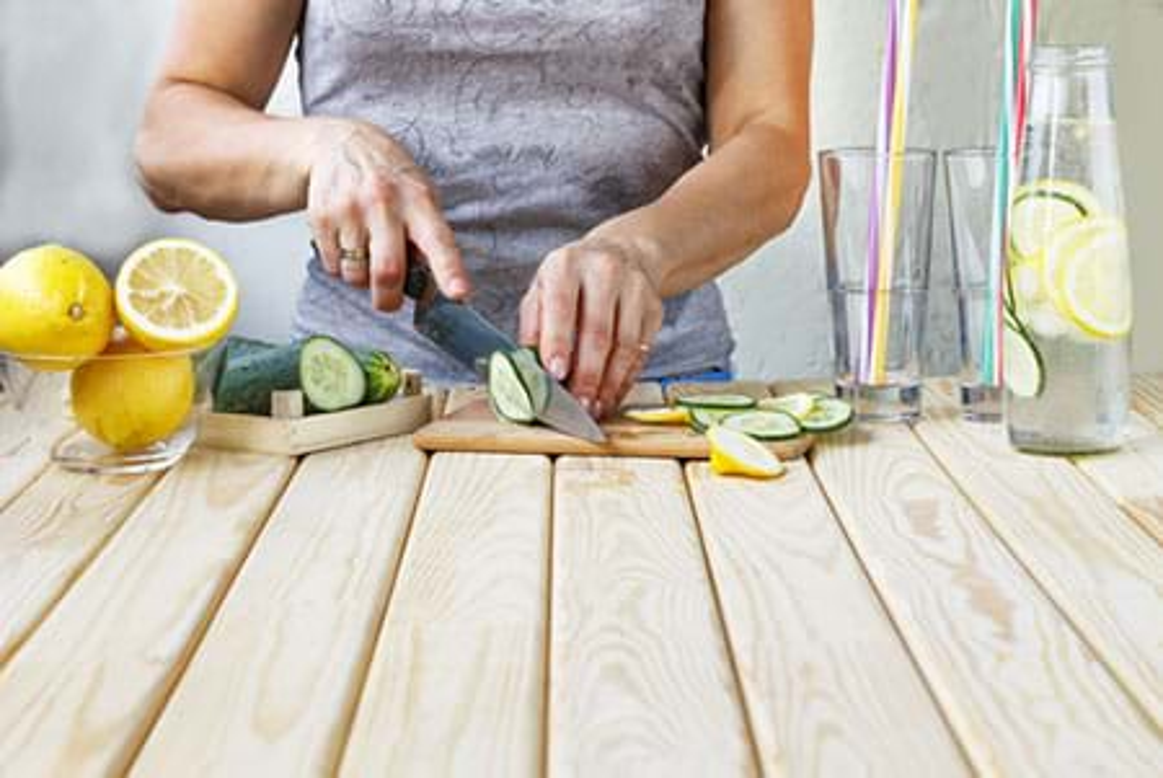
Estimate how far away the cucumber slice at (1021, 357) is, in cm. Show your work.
Endpoints: (1019, 331), (1020, 397)
Actual span ≈ 3.8 cm
Apparent span = sqrt((1020 - 1019)^2 + (397 - 331)^2) = 66 px
Focal length ≈ 2520 px
Distance from the camera = focal length * actual span / apparent span = 2520 * 3.8 / 66 = 145.1 cm
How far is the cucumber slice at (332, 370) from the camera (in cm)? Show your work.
Endpoints: (324, 336), (324, 413)
Actual span ≈ 4.7 cm
Apparent span = 413 - 336 = 77 px
Distance from the camera = focal length * actual span / apparent span = 2520 * 4.7 / 77 = 153.8 cm
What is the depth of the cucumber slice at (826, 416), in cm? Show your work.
Endpoints: (799, 420), (853, 414)
Actual span ≈ 3.4 cm
Apparent span = sqrt((853 - 799)^2 + (420 - 414)^2) = 54 px
Distance from the camera = focal length * actual span / apparent span = 2520 * 3.4 / 54 = 158.7 cm
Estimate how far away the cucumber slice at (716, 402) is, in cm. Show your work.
Endpoints: (675, 401), (756, 401)
Actual span ≈ 5.1 cm
Apparent span = 756 - 675 = 81 px
Distance from the camera = focal length * actual span / apparent span = 2520 * 5.1 / 81 = 158.7 cm
